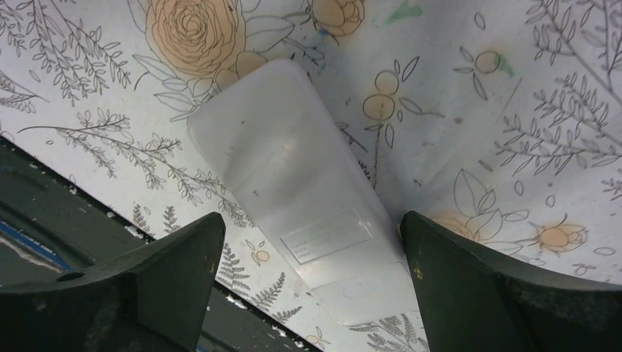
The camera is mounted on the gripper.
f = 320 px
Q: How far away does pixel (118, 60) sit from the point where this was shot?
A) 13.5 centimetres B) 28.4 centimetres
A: A) 13.5 centimetres
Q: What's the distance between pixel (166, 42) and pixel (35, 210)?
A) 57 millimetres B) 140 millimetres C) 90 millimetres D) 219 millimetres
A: B) 140 millimetres
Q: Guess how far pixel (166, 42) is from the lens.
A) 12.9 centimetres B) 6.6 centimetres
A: A) 12.9 centimetres
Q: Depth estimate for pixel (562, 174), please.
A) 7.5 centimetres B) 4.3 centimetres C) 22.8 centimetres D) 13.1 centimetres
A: D) 13.1 centimetres
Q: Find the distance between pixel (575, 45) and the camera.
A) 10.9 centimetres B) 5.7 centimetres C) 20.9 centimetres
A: A) 10.9 centimetres
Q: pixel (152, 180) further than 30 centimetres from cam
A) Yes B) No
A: B) No
